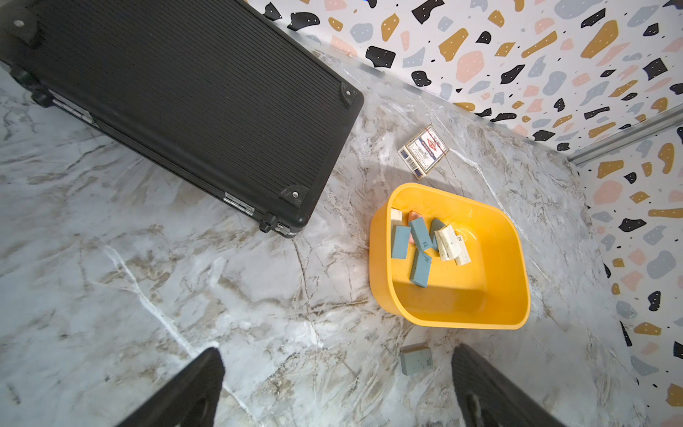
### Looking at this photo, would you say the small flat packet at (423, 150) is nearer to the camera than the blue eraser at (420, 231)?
No.

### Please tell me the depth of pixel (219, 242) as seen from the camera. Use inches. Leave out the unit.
10.4

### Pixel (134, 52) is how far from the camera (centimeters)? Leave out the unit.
22.4

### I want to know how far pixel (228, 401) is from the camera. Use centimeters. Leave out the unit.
23.1

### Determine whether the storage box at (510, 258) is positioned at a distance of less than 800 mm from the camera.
Yes.

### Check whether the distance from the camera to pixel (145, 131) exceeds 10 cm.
Yes.

